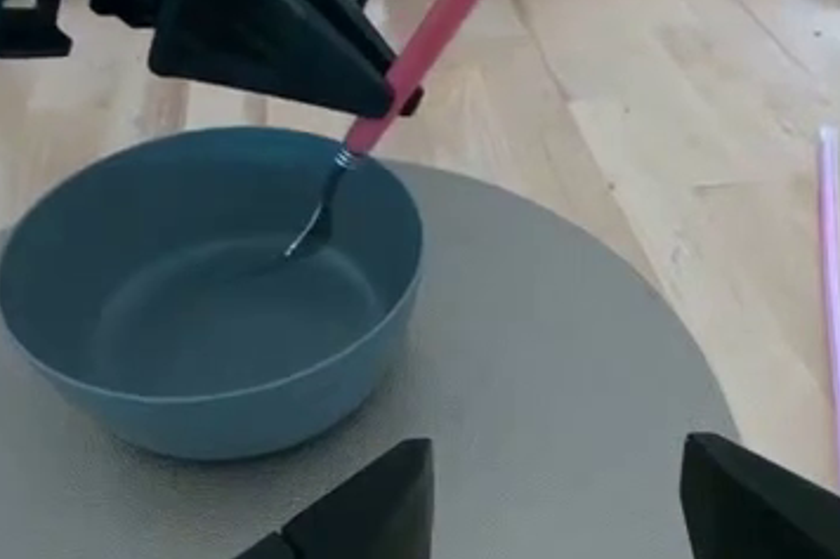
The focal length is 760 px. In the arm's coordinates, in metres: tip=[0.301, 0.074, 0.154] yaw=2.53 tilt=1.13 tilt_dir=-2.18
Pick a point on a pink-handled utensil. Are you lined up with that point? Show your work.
Pink-handled utensil: at (362, 140)
Spot straight below the gripper: below the image
Error right in the image ≈ -0.053 m
Error up in the image ≈ 0.168 m
Image right, in the arm's axes = (cos(yaw), sin(yaw)) = (cos(2.53), sin(2.53)) = (-0.819, 0.574)
Image up, in the arm's axes = (-sin(yaw), cos(yaw)) = (-0.574, -0.819)
Move = error right · image right + error up · image up = -0.053 · (-0.819, 0.574) + 0.168 · (-0.574, -0.819) = (-0.053, -0.168) m
New position = tip + move = (0.301, 0.074) + (-0.053, -0.168) = (0.248, -0.094) m
Length of the move = √((-0.053)² + (-0.168)²) = 0.176 m
Lined up (within 0.02 m)? 0.176 ≥ 0.02, so no
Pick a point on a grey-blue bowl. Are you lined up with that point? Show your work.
Grey-blue bowl: at (220, 350)
Spot straight below the gripper: below the image
Error right in the image ≈ -0.128 m
Error up in the image ≈ 0.169 m
Image right, in the arm's axes = (cos(yaw), sin(yaw)) = (cos(2.53), sin(2.53)) = (-0.819, 0.574)
Image up, in the arm's axes = (-sin(yaw), cos(yaw)) = (-0.574, -0.819)
Move = error right · image right + error up · image up = -0.128 · (-0.819, 0.574) + 0.169 · (-0.574, -0.819) = (0.008, -0.212) m
New position = tip + move = (0.301, 0.074) + (0.008, -0.212) = (0.309, -0.138) m
Length of the move = √(0.008² + (-0.212)²) = 0.212 m
Lined up (within 0.02 m)? 0.212 ≥ 0.02, so no
